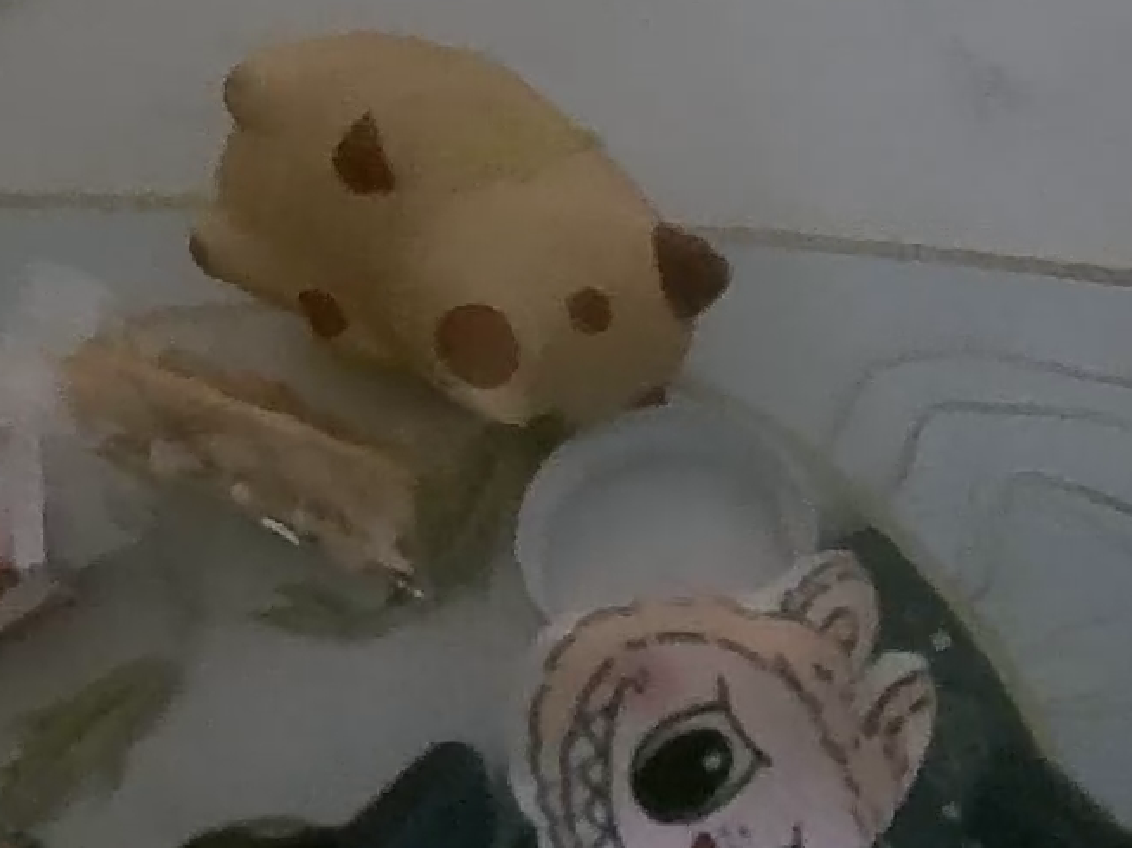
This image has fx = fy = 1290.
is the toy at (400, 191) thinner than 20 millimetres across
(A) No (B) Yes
A
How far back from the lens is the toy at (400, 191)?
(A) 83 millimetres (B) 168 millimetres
B
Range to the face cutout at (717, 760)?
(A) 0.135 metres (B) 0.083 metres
A
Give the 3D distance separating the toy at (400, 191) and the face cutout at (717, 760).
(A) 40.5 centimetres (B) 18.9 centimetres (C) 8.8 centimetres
C
